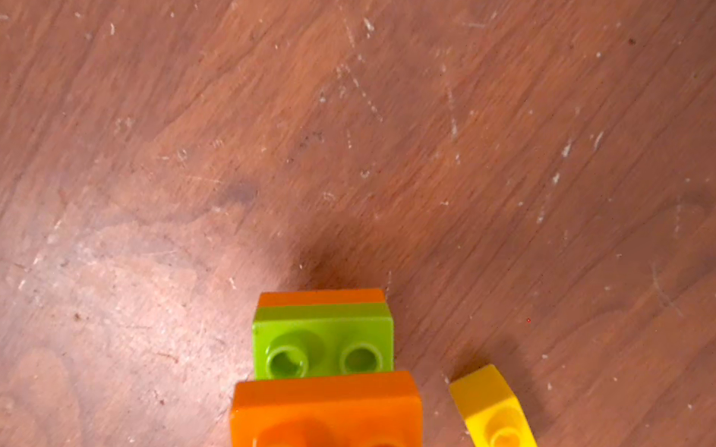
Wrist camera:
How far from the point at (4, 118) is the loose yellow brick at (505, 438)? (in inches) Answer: I'd say 6.3 inches.
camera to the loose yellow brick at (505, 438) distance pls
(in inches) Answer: Approximately 5.6 inches.
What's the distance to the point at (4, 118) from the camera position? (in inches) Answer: I'd estimate 5.4 inches.
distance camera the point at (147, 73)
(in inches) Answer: About 5.4 inches from the camera.
